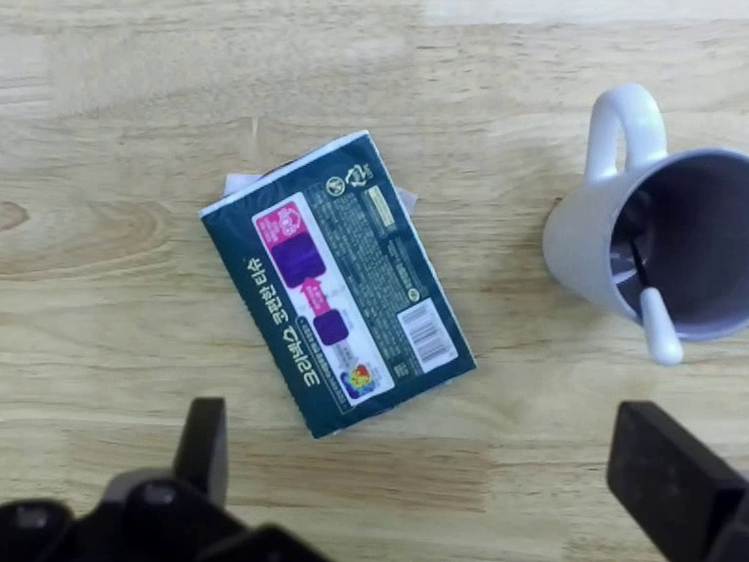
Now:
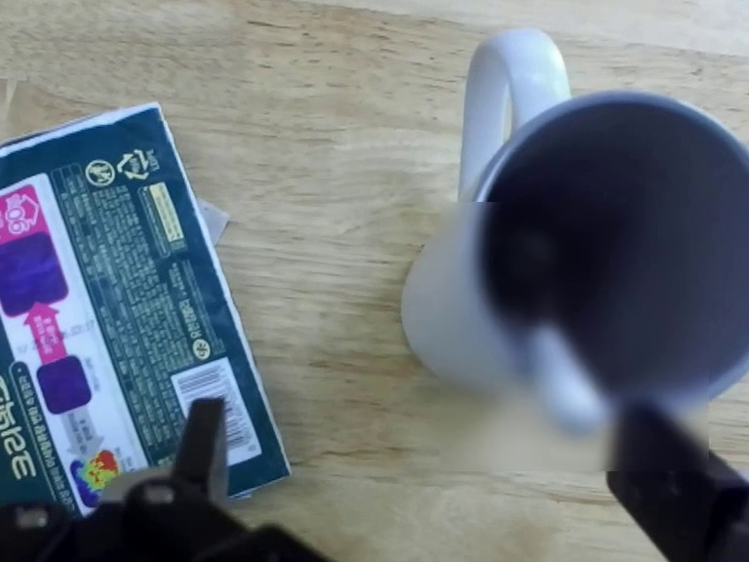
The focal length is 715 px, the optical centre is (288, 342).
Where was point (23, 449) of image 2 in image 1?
[310, 368]
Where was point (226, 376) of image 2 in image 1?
[431, 309]
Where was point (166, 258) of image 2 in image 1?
[385, 238]
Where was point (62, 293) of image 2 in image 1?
[322, 270]
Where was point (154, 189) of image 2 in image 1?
[371, 192]
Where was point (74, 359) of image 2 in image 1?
[335, 311]
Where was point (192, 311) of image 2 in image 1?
[405, 270]
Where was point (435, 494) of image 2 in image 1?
[571, 368]
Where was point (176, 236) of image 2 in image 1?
[389, 222]
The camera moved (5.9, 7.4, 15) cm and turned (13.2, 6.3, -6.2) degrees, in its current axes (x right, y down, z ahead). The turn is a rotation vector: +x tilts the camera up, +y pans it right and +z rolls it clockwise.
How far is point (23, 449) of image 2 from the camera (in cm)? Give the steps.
Match in image 1: (310, 368)
Lens distortion: small
With the camera's turn undone = (310, 368) rotated by (-13.2, -6.3, 6.2) degrees = (218, 536)
Disparity in x = 218 - 23 = 195 px
Pixels from centre = 218 - 288 = -70 px
Depth = (focal length * move right - pixels from centre * move ahead) / disparity = (715 * 5.9 - (-70) * 15) / 195 = (4218.5 - (-1050)) / 195 = 5268.5 / 195 = 27.0 cm
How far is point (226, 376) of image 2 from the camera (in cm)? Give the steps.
Match in image 1: (431, 309)
Lens distortion: small
With the camera's turn undone = (431, 309) rotated by (-13.2, -6.3, 6.2) degrees = (346, 486)
Disparity in x = 346 - 226 = 120 px
Pixels from centre = 346 - 288 = 58 px
Depth = (focal length * move right - pixels from centre * move ahead) / disparity = (715 * 5.9 - 58 * 15) / 120 = (4218.5 - 870) / 120 = 3348.5 / 120 = 27.9 cm
